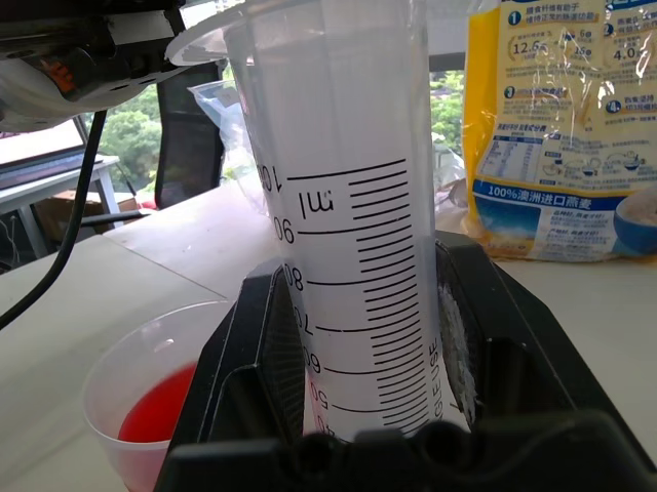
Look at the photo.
which one is more distant point (267,182) or point (520,36)
A) point (520,36)
B) point (267,182)
-> A
Point (83,24) vs point (257,275): is the first one farther from the camera?
A) Yes
B) No
-> A
What is the depth value of point (502,76)?
A) 65.4 centimeters
B) 15.5 centimeters
C) 31.8 centimeters
-> C
In this picture, how far from the camera is point (324,241)?
A) 13.0 centimeters
B) 22.2 centimeters
C) 38.1 centimeters
D) 7.6 centimeters
-> D
distance from camera to point (298,133)?
A) 7.1 centimeters
B) 3.8 centimeters
C) 13.2 centimeters
D) 24.6 centimeters
-> A
